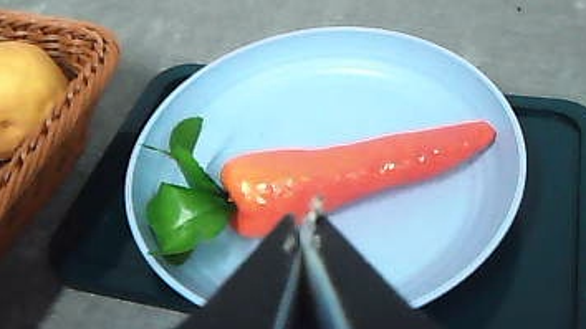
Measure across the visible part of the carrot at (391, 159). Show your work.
Actual span ≈ 13.7 cm
Opposite edges: (231, 200), (494, 134)
Span in pixels = √((494 - 231)² + (200 - 134)²) = 271 px
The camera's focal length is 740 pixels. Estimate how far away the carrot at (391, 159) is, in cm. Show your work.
Depth = focal length × actual span / span in pixels = 740 × 13.7 / 271 = 37.4 cm
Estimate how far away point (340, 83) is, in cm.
43.6
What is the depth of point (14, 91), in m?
0.389
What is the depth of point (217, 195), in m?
0.355
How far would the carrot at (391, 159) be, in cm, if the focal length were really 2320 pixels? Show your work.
Depth = focal length × actual span / span in pixels = 2320 × 13.7 / 271 = 117.3 cm
